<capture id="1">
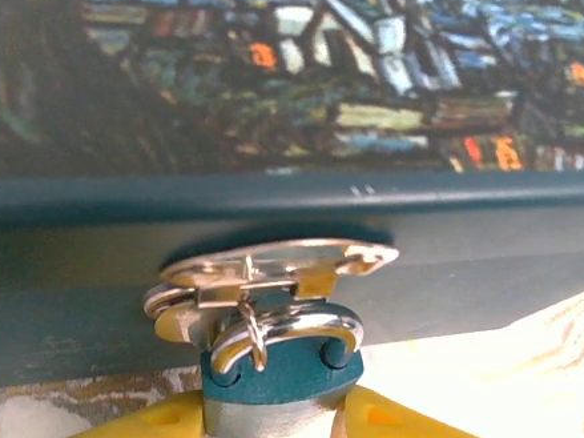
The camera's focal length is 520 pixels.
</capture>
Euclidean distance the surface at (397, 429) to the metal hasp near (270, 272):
3 cm
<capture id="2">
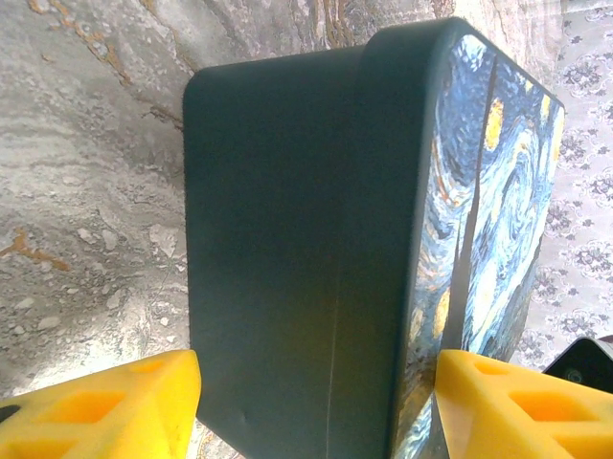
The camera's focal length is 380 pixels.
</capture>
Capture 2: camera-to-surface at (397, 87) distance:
6 cm
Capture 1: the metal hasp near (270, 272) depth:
7 cm
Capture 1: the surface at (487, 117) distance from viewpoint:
7 cm
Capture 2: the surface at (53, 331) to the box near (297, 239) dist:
7 cm
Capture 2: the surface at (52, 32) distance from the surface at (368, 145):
7 cm
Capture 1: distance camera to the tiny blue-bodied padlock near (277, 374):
8 cm
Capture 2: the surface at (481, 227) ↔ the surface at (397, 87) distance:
5 cm
